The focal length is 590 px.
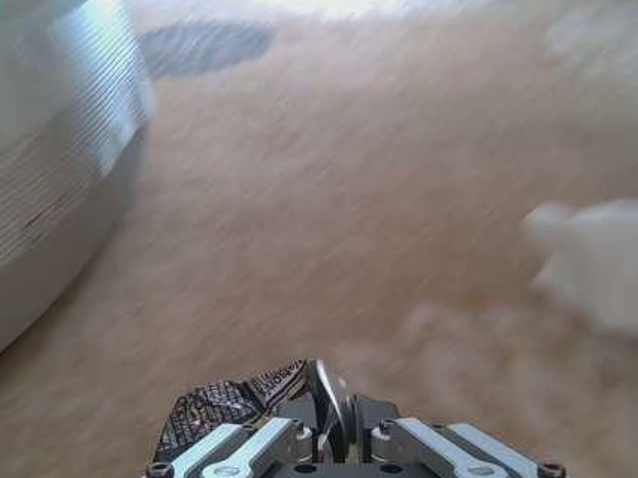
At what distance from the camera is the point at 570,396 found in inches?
12.11

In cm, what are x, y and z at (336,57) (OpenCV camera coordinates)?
(2.3, -23.9, 79.4)

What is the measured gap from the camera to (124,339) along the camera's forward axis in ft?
1.174

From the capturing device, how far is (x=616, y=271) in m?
0.335

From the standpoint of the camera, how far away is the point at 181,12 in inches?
41.08

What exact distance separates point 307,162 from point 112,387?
0.956ft

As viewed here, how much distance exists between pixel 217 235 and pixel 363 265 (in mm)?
118

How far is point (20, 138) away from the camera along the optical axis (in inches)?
12.42

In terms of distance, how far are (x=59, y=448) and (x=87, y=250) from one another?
147 mm

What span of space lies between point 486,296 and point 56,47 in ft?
0.997

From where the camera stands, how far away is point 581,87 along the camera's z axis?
0.665 meters

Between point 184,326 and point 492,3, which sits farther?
point 492,3

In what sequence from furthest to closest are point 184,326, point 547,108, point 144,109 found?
point 547,108, point 144,109, point 184,326

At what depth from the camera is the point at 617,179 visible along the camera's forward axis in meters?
0.496

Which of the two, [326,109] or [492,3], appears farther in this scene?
[492,3]

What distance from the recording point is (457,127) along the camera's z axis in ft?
1.955

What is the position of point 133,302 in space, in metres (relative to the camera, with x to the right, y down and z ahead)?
(-0.124, 0.043, 0.389)

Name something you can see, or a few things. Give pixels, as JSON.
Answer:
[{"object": "dark shiny crumpled wrapper", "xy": [226, 398]}]
